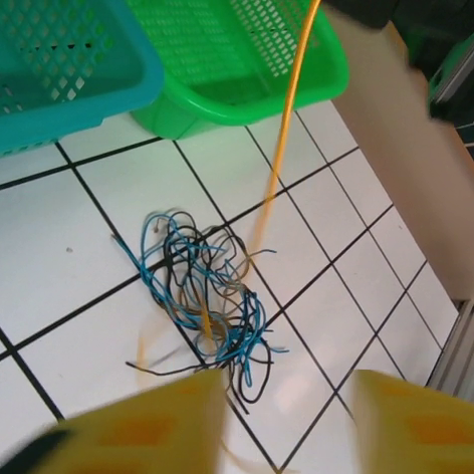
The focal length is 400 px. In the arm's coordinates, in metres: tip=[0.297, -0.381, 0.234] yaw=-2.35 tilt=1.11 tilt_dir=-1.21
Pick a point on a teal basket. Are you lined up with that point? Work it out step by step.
Teal basket: pixel (54, 65)
Spot straight below the gripper: (57, 427)
Error right in the picture ≈ -0.069 m
Error up in the picture ≈ 0.234 m
Picture right, in the arm's axes = (cos(yaw), sin(yaw)) = (cos(-2.35), sin(-2.35)) = (-0.703, -0.711)
Picture up, in the arm's axes = (-sin(yaw), cos(yaw)) = (0.711, -0.703)
Move = error right × picture right + error up × picture up = -0.069 × (-0.703, -0.711) + 0.234 × (0.711, -0.703) = (0.215, -0.115) m
Goal = tip + move = (0.297, -0.381) + (0.215, -0.115) = (0.512, -0.496) m
Length of the move = √(0.215² + (-0.115)²) = 0.244 m
Lined up (within 0.02 m)? 0.244 ≥ 0.02, so no
